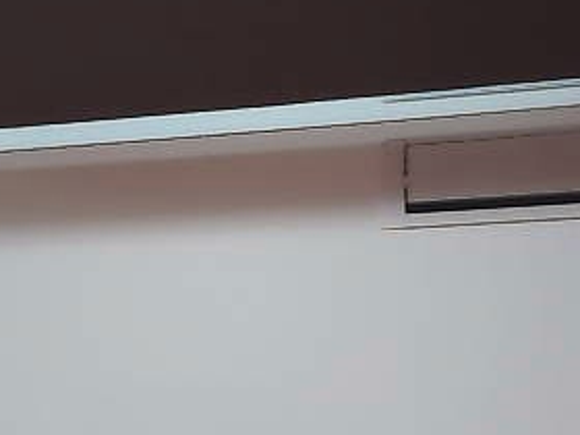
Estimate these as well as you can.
[INFO] depth of the spot at pixel column 156, row 15: 0.596 metres
[INFO] Distance (the spot at pixel column 199, row 46, the spot at pixel column 156, row 15): 0.033 metres
[INFO] the spot at pixel column 299, row 247 depth (from camera): 0.487 metres
[INFO] distance from camera to the spot at pixel column 425, row 11: 0.581 metres
[INFO] the spot at pixel column 425, row 11 → the spot at pixel column 425, row 100 length: 0.068 metres
[INFO] viewer distance to the spot at pixel column 108, row 135: 0.660 metres
[INFO] closer to viewer the spot at pixel column 187, row 303 vs the spot at pixel column 199, row 46: the spot at pixel column 187, row 303
[INFO] depth reading for the spot at pixel column 425, row 100: 0.628 metres
